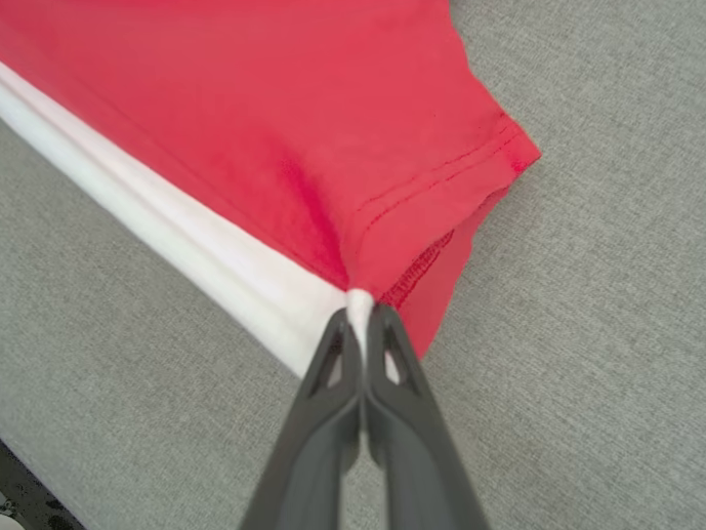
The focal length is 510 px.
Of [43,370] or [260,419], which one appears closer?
[260,419]

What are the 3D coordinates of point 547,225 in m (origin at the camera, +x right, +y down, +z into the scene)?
(0.082, -0.017, 0.213)

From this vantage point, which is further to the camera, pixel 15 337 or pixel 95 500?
pixel 15 337

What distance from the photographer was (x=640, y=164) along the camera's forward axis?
0.216 metres

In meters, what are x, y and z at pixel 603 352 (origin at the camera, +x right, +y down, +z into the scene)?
(0.098, 0.034, 0.198)

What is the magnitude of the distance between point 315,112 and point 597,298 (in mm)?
137

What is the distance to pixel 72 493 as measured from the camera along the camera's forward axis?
22.2 centimetres

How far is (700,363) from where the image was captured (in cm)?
19.3

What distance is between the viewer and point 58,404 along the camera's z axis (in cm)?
23.1

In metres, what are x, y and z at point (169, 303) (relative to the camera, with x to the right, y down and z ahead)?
(-0.083, 0.018, 0.226)

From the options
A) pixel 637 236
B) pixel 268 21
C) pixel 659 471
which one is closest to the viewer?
pixel 659 471

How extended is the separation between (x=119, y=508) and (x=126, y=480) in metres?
0.013

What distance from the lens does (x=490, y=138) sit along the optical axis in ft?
0.710

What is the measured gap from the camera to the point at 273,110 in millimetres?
207

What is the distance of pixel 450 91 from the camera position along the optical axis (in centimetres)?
21.9

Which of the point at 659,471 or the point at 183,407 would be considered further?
the point at 183,407

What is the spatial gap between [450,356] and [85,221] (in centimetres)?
18.3

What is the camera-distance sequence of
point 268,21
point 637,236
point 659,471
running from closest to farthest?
point 659,471 < point 637,236 < point 268,21

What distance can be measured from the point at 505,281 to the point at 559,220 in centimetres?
3.5

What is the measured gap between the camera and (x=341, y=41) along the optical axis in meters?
0.227

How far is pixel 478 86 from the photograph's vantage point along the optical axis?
227 mm

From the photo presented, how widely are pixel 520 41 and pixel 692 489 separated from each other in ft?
0.659

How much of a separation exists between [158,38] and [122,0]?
34 millimetres
